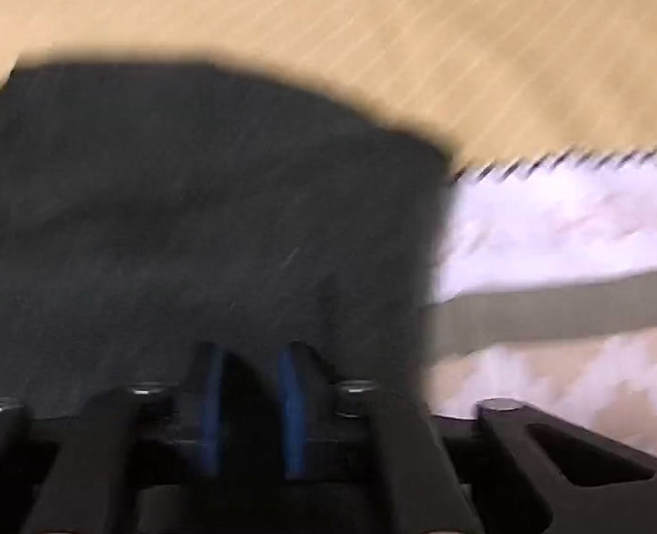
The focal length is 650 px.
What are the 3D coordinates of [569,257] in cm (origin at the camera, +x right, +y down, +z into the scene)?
(8.3, -0.2, 21.8)

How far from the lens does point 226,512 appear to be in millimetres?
134

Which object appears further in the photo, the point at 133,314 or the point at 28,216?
the point at 28,216

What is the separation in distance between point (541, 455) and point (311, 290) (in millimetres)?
113

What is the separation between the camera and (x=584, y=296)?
0.21 metres

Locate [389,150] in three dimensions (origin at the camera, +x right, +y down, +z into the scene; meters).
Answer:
(0.020, -0.038, 0.213)

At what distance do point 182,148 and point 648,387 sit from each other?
17.4 cm

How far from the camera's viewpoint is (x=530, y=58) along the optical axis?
0.27 m

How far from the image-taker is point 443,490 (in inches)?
2.85

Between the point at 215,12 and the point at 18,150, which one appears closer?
the point at 18,150

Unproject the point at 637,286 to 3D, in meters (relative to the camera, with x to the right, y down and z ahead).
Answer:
(0.107, 0.008, 0.210)

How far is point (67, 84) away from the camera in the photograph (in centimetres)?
23.5

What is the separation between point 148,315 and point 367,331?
0.203 feet

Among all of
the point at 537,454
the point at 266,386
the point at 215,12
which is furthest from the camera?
the point at 215,12

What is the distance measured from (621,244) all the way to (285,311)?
4.85 inches

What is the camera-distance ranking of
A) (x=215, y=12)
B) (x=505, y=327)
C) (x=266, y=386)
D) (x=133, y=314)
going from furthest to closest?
(x=215, y=12) → (x=505, y=327) → (x=133, y=314) → (x=266, y=386)

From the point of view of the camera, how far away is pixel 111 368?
0.576ft

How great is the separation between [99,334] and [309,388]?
3.81 inches

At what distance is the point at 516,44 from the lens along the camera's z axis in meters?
0.27

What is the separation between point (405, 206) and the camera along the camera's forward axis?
204 mm

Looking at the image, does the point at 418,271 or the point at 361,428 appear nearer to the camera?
the point at 361,428

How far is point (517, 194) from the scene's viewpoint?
0.761ft

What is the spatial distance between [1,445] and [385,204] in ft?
0.48
